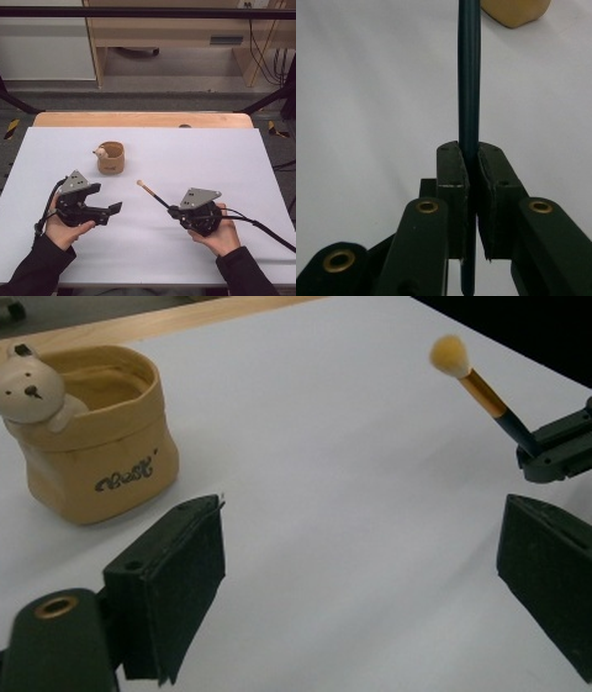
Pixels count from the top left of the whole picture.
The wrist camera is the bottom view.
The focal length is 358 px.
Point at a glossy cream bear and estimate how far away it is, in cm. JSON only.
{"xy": [22, 384], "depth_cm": 14.6}
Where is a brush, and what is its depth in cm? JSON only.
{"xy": [479, 384], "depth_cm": 14.4}
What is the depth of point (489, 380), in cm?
40.8
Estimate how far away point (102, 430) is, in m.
0.179
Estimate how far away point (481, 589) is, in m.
0.229
